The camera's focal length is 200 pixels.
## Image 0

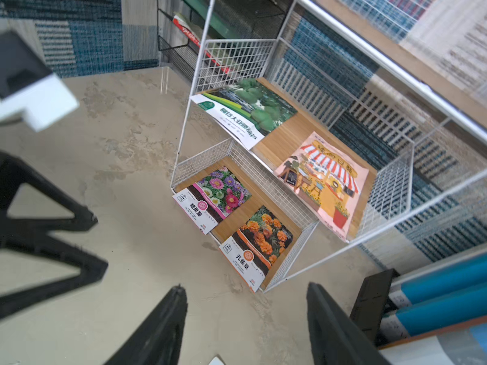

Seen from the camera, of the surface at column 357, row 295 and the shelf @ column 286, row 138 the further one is the surface at column 357, row 295.
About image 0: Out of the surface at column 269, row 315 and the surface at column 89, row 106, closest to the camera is the surface at column 269, row 315.
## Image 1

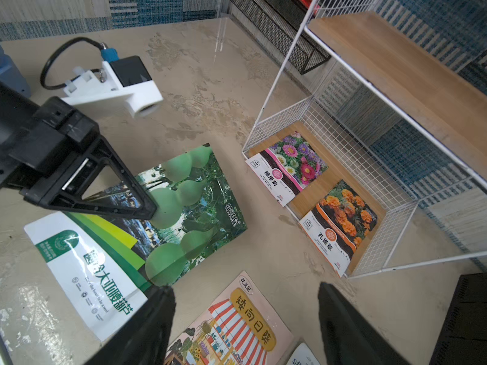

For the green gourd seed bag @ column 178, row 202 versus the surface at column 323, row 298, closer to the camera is the surface at column 323, row 298.
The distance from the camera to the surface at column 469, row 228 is 0.50 m.
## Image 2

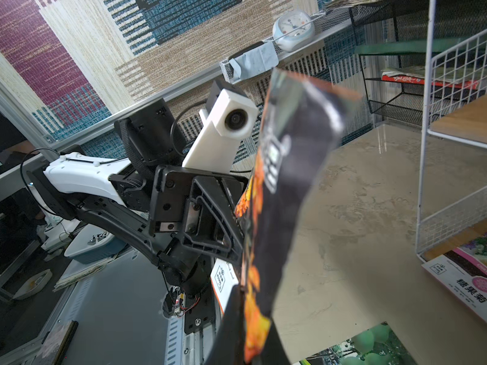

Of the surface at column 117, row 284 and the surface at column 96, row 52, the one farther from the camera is the surface at column 117, row 284.
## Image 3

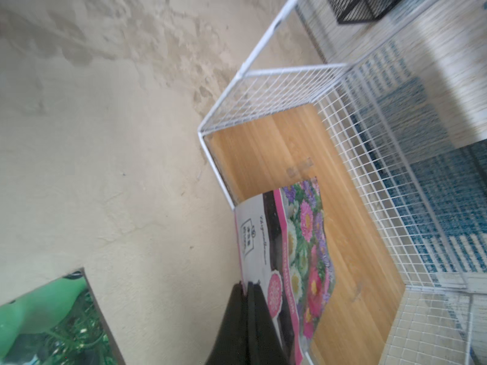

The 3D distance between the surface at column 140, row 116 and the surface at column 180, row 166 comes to 0.05 m.
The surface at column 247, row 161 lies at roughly 0.21 m from the camera.
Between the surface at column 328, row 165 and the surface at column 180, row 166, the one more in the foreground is the surface at column 180, row 166.
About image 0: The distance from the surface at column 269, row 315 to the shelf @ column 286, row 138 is 0.33 m.
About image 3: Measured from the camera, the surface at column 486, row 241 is 0.34 m away.
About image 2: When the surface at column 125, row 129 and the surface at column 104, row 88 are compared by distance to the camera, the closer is the surface at column 125, row 129.
